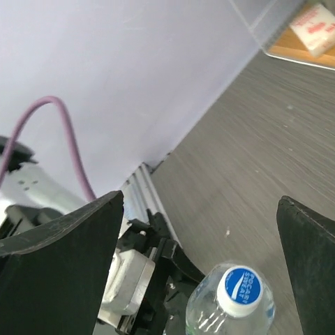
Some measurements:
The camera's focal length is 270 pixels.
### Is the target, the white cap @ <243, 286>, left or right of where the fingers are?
right

